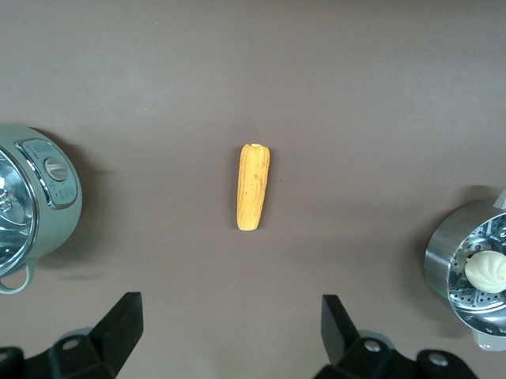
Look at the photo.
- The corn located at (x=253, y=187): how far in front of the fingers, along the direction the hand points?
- 37.3 centimeters
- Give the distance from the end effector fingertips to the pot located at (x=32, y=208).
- 43.5 centimeters
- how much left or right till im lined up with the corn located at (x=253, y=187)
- right 1.1 centimeters
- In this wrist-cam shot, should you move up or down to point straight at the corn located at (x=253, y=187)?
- up
